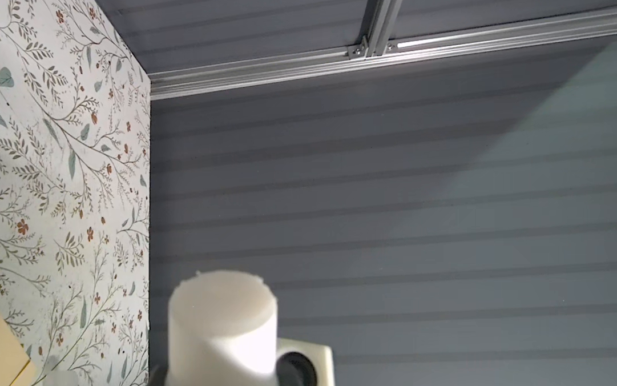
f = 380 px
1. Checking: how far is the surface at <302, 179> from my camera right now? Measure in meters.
0.737
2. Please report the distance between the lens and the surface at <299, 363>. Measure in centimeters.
20.3
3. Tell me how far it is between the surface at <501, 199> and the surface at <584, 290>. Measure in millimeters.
163
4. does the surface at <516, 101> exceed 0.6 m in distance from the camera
Yes
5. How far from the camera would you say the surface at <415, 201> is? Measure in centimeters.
73.5
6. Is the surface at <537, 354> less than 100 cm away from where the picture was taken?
Yes
